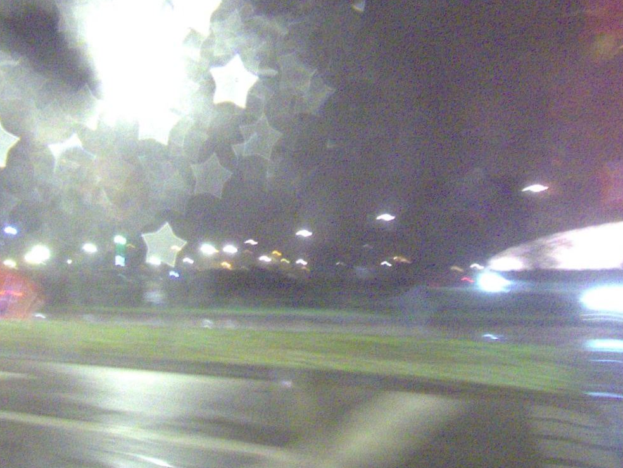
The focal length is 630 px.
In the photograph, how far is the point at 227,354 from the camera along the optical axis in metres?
9.75

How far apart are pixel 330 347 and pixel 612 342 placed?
6.20 m

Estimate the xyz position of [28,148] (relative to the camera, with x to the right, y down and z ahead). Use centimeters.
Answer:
(-1266, -379, 2689)

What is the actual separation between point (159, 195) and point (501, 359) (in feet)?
67.2

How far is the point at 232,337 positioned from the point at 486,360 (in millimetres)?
4965

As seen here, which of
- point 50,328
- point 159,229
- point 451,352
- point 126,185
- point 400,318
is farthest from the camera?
point 126,185

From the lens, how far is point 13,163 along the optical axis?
28018mm

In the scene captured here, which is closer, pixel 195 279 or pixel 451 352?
pixel 451 352

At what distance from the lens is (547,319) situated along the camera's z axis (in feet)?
73.8

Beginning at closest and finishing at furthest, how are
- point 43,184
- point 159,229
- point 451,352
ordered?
point 451,352
point 159,229
point 43,184

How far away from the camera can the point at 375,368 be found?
8.41m

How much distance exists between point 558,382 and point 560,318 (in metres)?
16.4

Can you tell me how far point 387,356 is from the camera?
10.2 meters

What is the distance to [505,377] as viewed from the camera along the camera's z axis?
26.1ft

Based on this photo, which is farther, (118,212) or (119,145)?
(119,145)

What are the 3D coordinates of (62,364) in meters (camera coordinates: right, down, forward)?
(-3.91, 1.99, 9.44)

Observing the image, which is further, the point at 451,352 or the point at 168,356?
the point at 451,352

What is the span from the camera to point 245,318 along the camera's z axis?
2402 cm

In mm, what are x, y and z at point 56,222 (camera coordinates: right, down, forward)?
(-13305, -649, 31406)

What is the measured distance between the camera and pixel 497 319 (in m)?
22.5

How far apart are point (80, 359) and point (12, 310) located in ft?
63.1

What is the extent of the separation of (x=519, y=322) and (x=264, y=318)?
8638mm

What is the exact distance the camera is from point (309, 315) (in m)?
25.4
